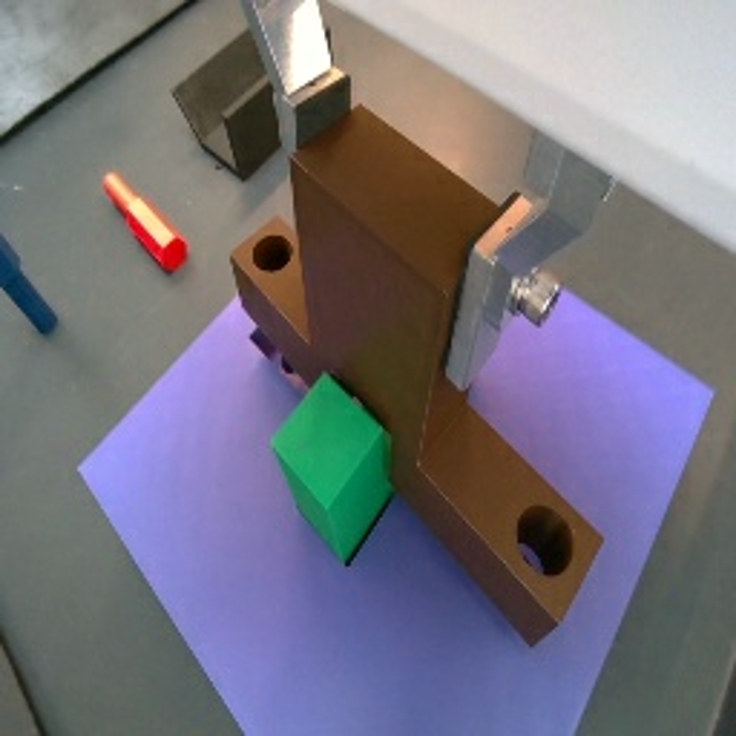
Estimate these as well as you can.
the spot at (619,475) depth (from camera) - 208 mm
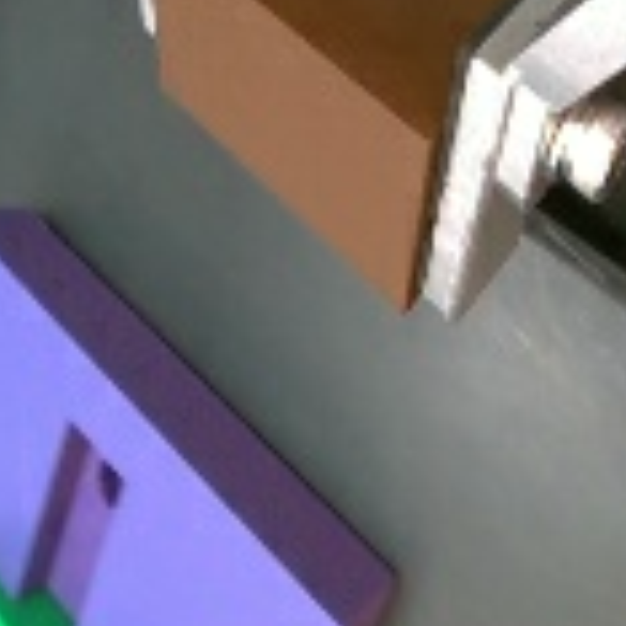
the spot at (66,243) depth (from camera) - 415 mm
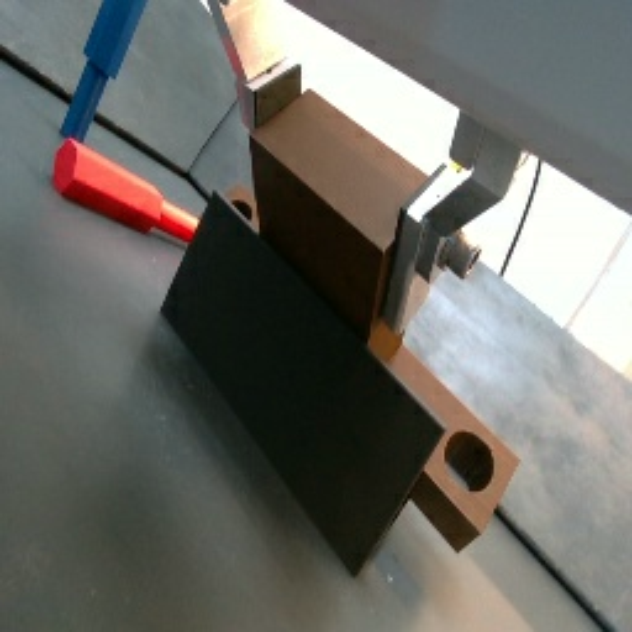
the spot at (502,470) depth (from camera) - 148 mm
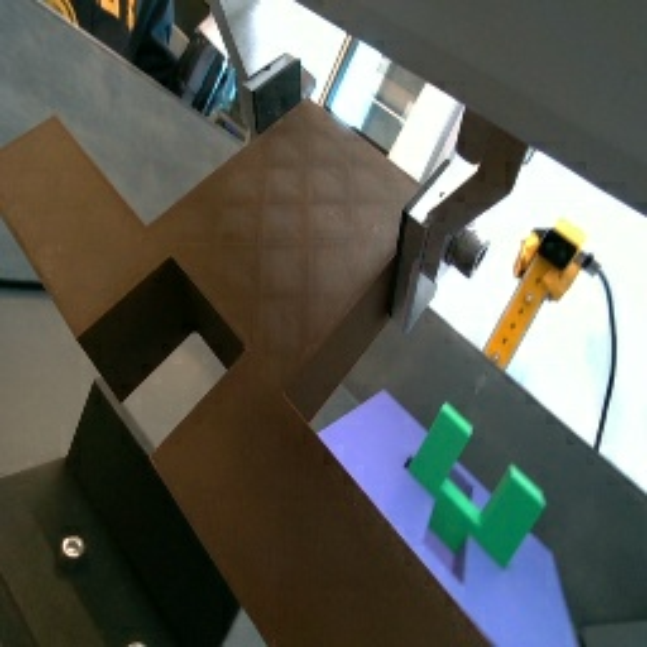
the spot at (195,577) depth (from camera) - 187 mm
